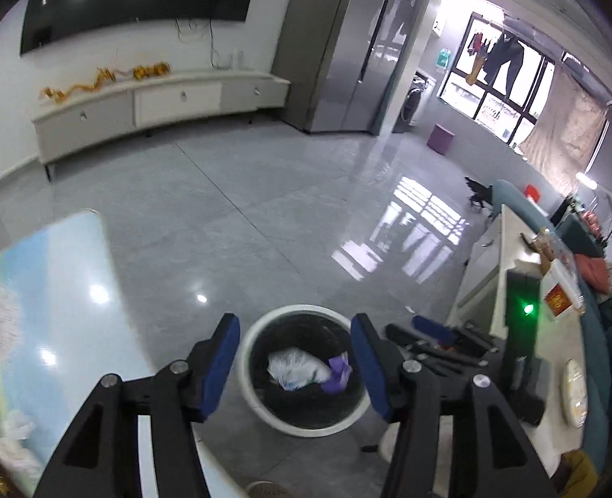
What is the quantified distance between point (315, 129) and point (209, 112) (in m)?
0.819

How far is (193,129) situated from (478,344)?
1.859 meters

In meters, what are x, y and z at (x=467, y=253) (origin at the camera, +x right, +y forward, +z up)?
(1.022, 1.347, -0.022)

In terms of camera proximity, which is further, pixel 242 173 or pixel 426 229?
pixel 426 229

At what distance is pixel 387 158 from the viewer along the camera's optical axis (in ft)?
6.581

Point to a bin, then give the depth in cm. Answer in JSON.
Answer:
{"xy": [254, 403], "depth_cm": 33.0}

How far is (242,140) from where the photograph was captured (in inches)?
59.11

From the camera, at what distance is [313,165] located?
1490 mm

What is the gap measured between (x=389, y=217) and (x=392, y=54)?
1.671 meters

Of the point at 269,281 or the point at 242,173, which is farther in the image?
the point at 242,173

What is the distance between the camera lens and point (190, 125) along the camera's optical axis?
59.51 inches

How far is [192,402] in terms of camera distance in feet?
0.195

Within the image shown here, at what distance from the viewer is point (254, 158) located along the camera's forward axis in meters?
1.368

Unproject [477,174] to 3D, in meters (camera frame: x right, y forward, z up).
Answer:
(2.474, 2.868, 1.066)

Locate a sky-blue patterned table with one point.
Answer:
(55, 288)

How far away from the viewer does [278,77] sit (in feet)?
5.693

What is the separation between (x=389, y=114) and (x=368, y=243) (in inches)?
75.21

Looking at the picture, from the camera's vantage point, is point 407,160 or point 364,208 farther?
point 407,160

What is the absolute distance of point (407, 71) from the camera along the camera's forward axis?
6.255 ft
